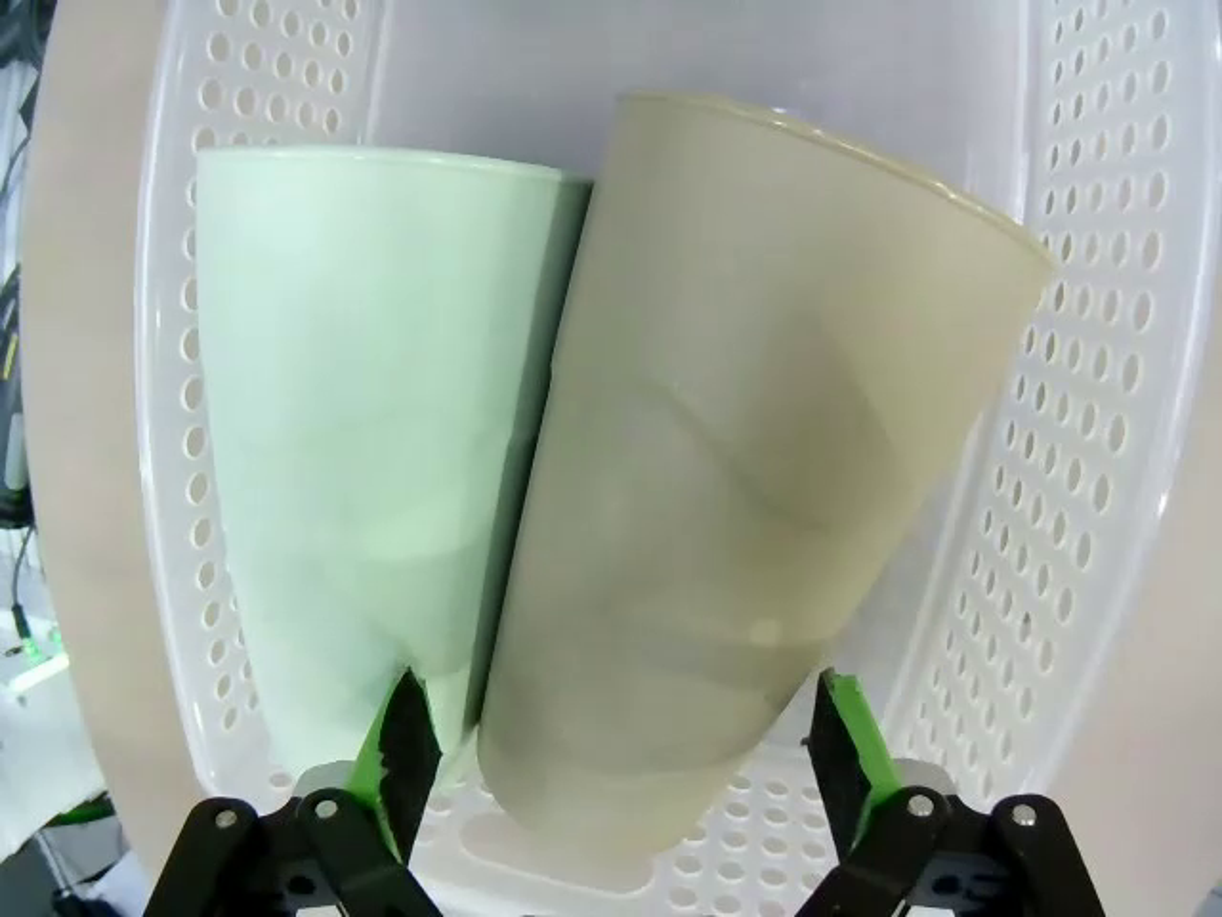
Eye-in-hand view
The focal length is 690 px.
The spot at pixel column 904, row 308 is nine centimetres above the table.
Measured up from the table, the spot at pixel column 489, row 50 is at zero centimetres.
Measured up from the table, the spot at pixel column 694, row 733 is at seven centimetres.
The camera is eighteen centimetres above the table.
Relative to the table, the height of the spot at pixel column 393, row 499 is eight centimetres.
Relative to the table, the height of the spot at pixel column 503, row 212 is eight centimetres.
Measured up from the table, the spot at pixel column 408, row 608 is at eight centimetres.
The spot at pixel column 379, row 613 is eight centimetres above the table.
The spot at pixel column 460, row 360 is eight centimetres above the table.
